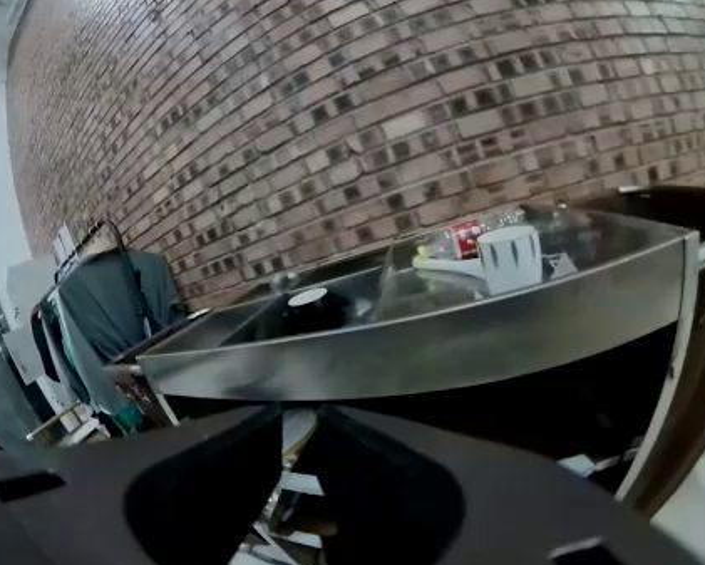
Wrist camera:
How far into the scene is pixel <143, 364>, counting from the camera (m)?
0.320 m
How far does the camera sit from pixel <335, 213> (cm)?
67.5 cm
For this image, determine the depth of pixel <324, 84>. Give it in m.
0.559 m
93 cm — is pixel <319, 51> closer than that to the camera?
yes
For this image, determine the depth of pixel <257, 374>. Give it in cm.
26.2 cm
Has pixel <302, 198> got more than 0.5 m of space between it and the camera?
yes
